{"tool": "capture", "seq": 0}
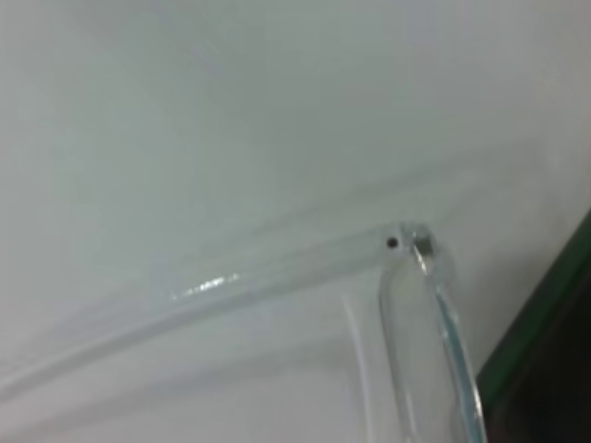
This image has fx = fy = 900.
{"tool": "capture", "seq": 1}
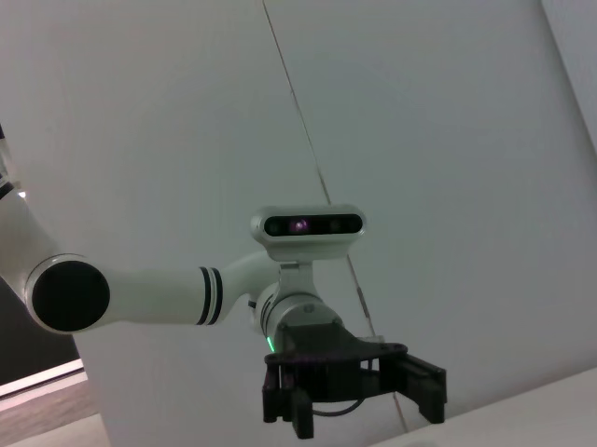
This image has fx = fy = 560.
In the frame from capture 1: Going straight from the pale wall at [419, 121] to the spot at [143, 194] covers 386 mm.
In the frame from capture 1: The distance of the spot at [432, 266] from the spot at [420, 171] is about 130 mm.
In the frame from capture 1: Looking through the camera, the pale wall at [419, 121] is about 772 mm away.
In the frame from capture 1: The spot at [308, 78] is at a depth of 758 mm.
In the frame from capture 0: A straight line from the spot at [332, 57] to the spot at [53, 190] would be 79 mm long.
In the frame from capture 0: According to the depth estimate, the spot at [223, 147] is 231 mm from the camera.
